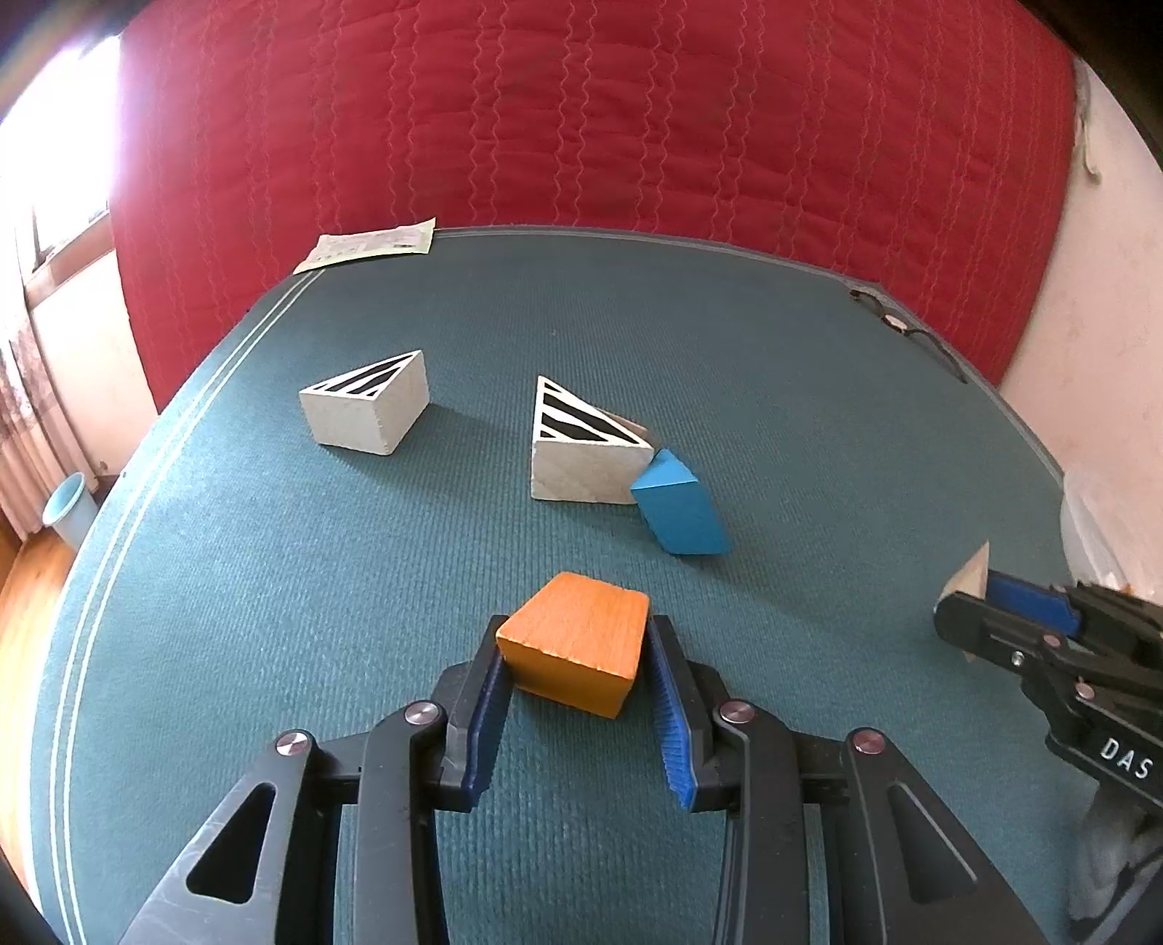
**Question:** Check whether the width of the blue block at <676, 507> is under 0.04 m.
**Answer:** yes

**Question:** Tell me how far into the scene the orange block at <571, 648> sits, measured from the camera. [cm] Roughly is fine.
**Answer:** It's about 9 cm away.

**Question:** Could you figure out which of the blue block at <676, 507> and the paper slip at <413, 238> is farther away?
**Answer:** The paper slip is the farther one.

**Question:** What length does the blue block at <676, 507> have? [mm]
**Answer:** 37 mm or so.

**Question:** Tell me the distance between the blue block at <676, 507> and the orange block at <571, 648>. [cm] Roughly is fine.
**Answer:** Looks like 7 cm.

